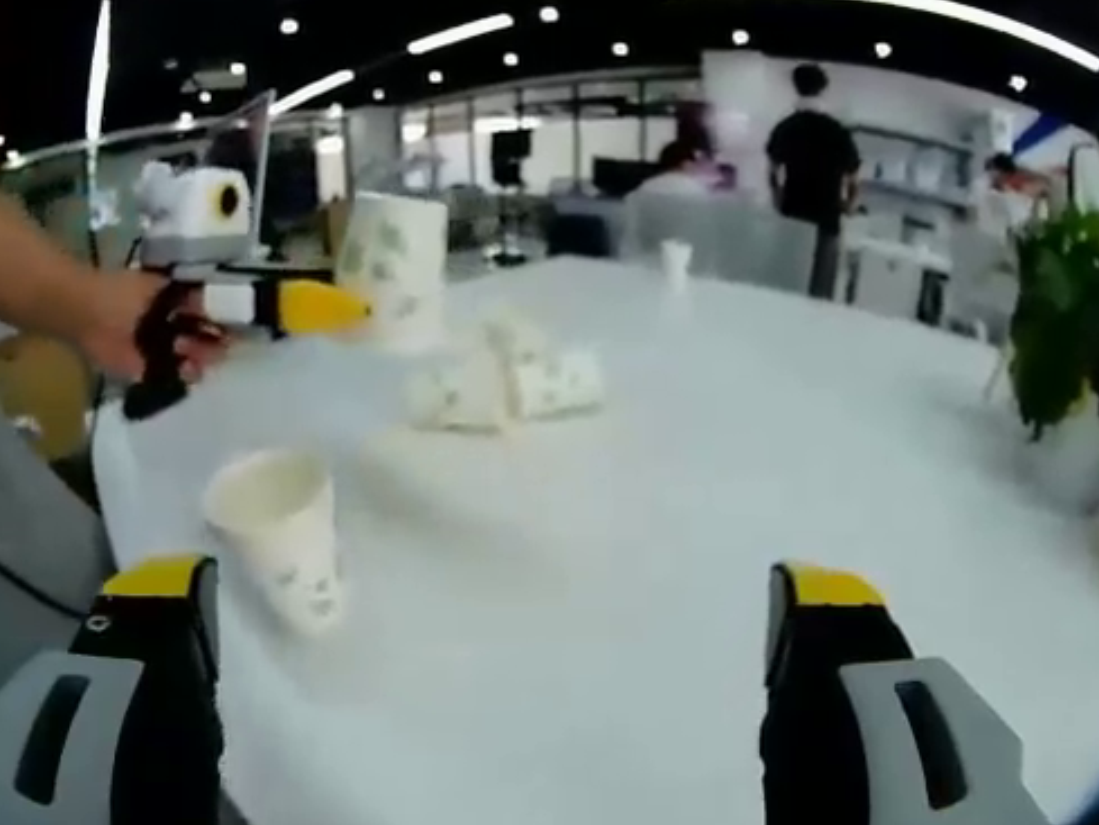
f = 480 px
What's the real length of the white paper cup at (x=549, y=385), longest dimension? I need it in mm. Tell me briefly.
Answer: Physically, the white paper cup at (x=549, y=385) is about 88 millimetres in length.
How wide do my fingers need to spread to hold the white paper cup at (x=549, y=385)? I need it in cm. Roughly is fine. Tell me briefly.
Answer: The estimated width of the white paper cup at (x=549, y=385) is 6 centimetres.
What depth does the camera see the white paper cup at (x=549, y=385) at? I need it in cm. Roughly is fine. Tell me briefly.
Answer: The white paper cup at (x=549, y=385) appears at a camera distance of 45 centimetres.
